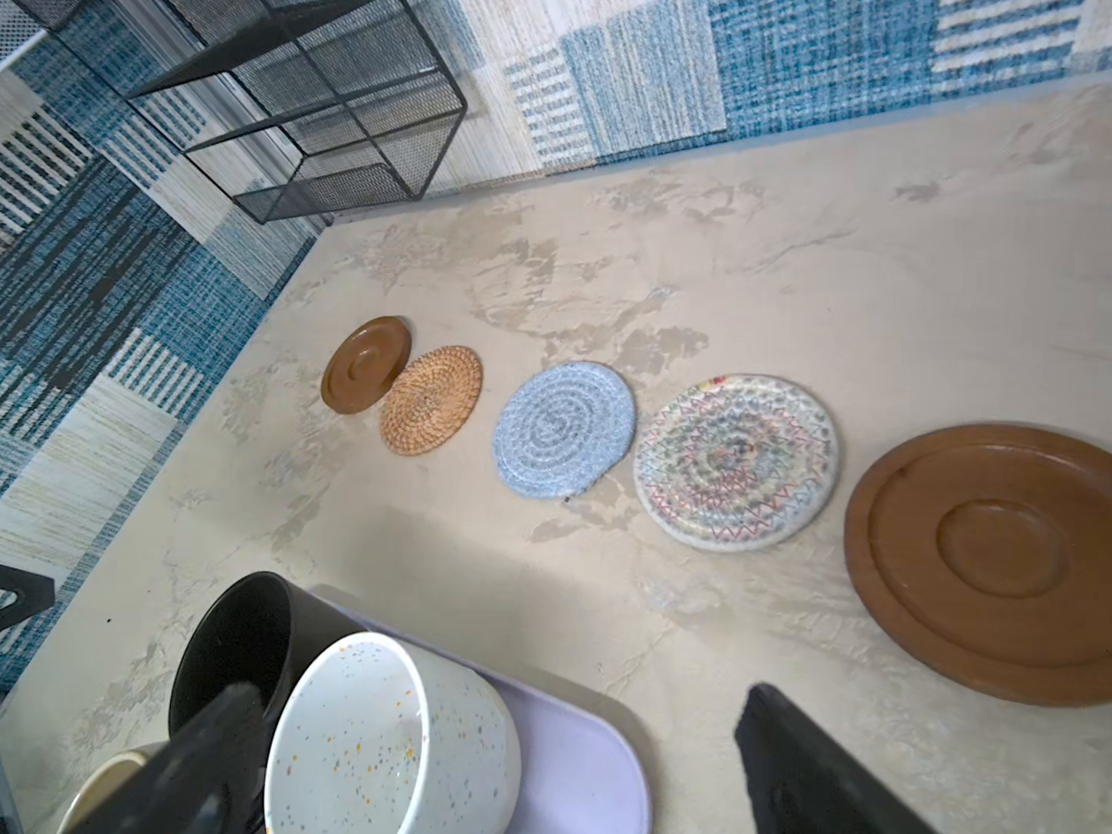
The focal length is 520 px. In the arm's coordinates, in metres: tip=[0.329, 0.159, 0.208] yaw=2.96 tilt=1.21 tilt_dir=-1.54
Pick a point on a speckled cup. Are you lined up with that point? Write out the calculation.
Speckled cup: pixel (380, 760)
Going straight down, the gripper lands at: (707, 810)
Offset right in the picture ≈ -0.165 m
Offset up in the picture ≈ 0.027 m
Picture right, in the arm's axes = (cos(yaw), sin(yaw)) = (cos(2.96), sin(2.96)) = (-0.984, 0.181)
Picture up, in the arm's axes = (-sin(yaw), cos(yaw)) = (-0.181, -0.984)
Move = offset right * picture right + offset up * picture up = -0.165 * (-0.984, 0.181) + 0.027 * (-0.181, -0.984) = (0.157, -0.056) m
Target = tip + move = (0.329, 0.159) + (0.157, -0.056) = (0.486, 0.103) m
Distance to move = sqrt(0.157^2 + (-0.056)^2) = 0.167 m
Lined up (within 0.02 m)? 0.167 >= 0.02, so no
